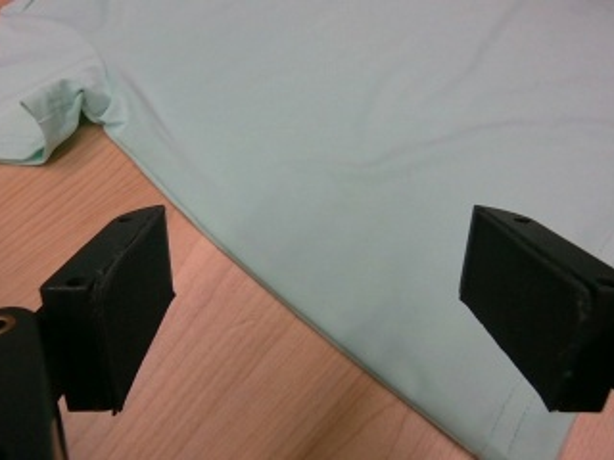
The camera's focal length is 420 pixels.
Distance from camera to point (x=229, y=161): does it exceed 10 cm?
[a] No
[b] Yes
[b]
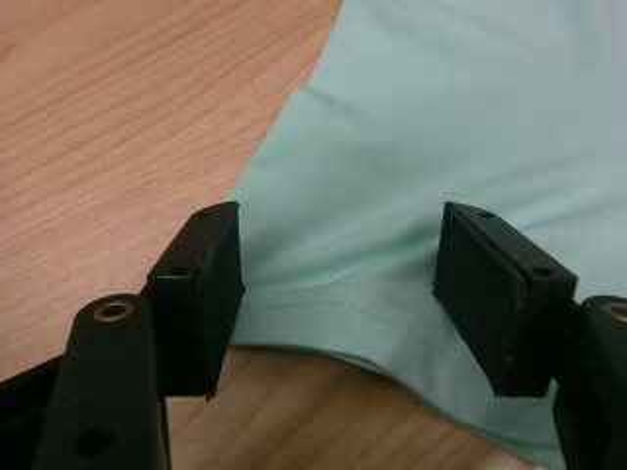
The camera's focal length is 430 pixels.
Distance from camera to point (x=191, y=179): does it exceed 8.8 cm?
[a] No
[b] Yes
[b]
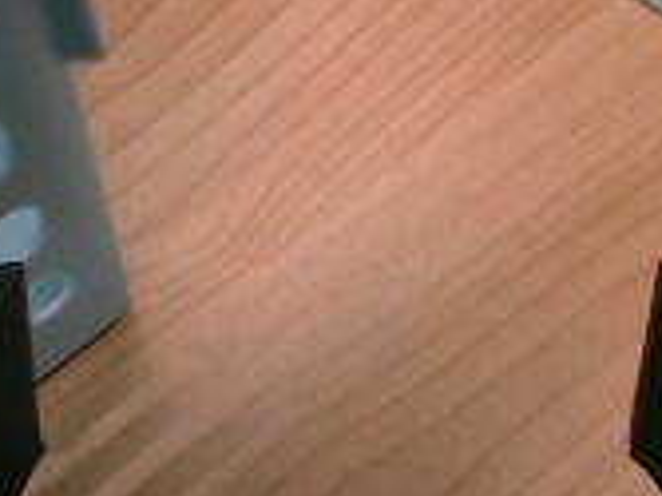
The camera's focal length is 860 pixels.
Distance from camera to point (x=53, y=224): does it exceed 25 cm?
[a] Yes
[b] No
[b]
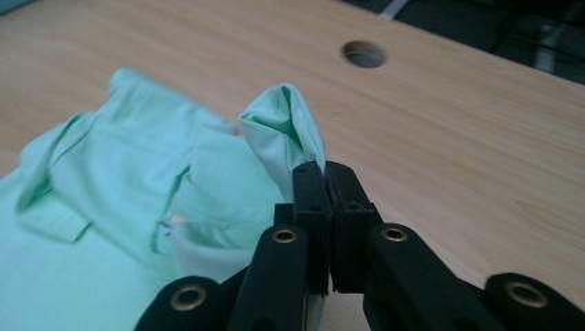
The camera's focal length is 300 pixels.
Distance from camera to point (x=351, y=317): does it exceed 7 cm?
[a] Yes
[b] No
[a]
